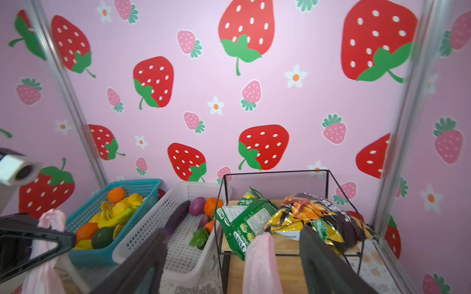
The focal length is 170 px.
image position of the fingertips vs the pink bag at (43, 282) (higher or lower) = Higher.
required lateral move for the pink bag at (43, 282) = Left.
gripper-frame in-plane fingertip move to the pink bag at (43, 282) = Left: 23.1 centimeters and down: 14.7 centimeters.
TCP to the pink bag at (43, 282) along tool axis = 4.9 centimeters.
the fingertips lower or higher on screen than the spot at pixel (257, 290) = Higher.
